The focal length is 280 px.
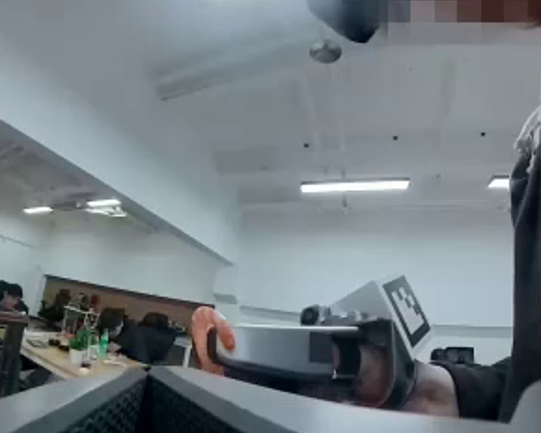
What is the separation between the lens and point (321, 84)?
95.14 inches

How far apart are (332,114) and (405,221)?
6.110 feet

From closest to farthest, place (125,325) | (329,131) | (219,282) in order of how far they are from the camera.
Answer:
(125,325), (329,131), (219,282)

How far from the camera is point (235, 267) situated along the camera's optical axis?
3848 mm

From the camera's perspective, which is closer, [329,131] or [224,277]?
[329,131]

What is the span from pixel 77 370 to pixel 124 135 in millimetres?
1594

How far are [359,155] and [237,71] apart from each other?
1.676 m

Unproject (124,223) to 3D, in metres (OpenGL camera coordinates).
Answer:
(-2.570, -0.099, -4.585)

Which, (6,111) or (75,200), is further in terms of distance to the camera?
(75,200)

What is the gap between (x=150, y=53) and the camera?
6.515 ft

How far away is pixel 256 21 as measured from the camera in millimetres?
1858

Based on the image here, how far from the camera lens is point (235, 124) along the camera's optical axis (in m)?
2.847

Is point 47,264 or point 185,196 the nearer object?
point 185,196

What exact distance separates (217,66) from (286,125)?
3.232 feet

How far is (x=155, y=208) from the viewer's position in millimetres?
2114

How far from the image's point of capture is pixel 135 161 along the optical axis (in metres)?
1.910

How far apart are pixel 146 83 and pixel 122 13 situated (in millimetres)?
605

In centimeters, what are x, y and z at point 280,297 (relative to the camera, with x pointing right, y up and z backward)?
(16.1, -102.0, -365.5)

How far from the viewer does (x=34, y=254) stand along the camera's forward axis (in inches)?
172.92

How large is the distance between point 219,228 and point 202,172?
707 millimetres

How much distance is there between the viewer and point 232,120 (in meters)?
2.792

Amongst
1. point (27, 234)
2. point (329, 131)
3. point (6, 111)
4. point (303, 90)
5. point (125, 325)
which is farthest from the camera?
point (27, 234)

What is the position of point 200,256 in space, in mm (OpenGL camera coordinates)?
(-1023, -608, -4178)
